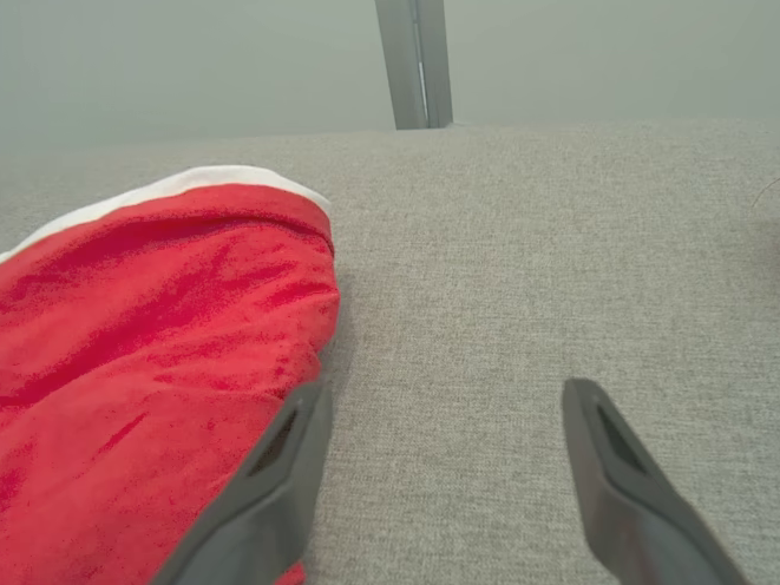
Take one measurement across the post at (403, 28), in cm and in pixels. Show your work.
Actual span ≈ 7.2 cm
Opposite edges: (380, 30), (444, 25)
Span in the image = sqrt((444 - 380)^2 + (30 - 25)^2) = 64 px
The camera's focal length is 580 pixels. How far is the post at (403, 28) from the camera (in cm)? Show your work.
Depth = focal length * actual span / span in the image = 580 * 7.2 / 64 = 65.2 cm
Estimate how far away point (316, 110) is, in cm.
71.4
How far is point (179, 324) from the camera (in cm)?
20.5
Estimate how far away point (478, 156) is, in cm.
35.3
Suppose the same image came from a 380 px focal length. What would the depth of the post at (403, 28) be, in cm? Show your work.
Depth = focal length * actual span / span in the image = 380 * 7.2 / 64 = 42.8 cm
